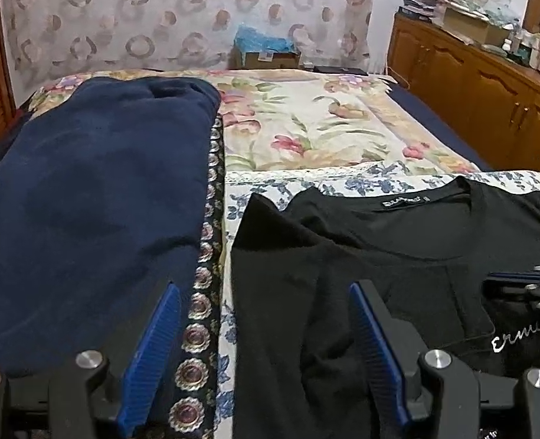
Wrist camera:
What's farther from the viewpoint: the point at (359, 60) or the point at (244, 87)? The point at (359, 60).
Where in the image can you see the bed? (329, 121)
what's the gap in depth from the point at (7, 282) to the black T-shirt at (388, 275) About 13.0 cm.
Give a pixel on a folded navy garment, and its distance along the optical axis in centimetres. (81, 215), 18.7 cm
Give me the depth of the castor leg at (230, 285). Castor leg not found.
